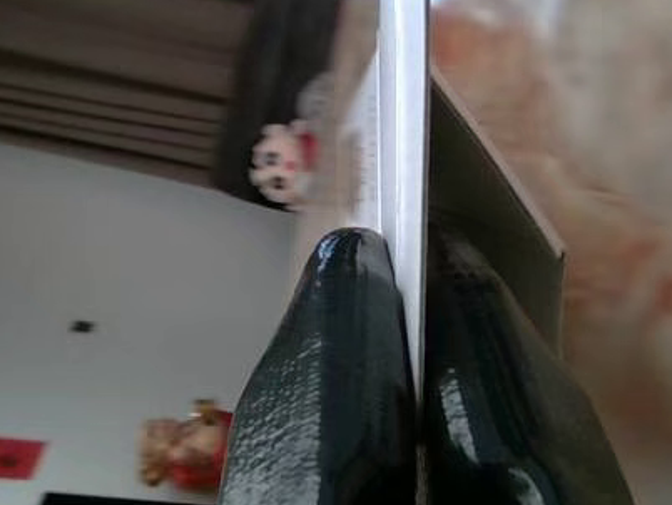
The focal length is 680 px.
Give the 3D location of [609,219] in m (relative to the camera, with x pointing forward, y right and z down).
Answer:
(0.200, 0.081, -0.010)

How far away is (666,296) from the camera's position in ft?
0.562

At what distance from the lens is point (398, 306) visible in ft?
0.243

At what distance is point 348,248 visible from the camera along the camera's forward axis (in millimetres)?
81

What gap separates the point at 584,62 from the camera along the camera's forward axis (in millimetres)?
225

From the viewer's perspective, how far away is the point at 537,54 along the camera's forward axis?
262 millimetres

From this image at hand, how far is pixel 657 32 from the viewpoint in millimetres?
187

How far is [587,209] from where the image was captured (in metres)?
0.213

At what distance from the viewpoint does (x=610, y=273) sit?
196 millimetres

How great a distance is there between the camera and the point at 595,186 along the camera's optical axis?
0.209 meters

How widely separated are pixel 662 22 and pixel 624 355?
0.093 metres

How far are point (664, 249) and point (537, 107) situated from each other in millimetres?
99

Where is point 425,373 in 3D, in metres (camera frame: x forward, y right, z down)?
(0.068, 0.009, 0.012)

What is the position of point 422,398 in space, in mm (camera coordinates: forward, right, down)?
(67, 8, 14)
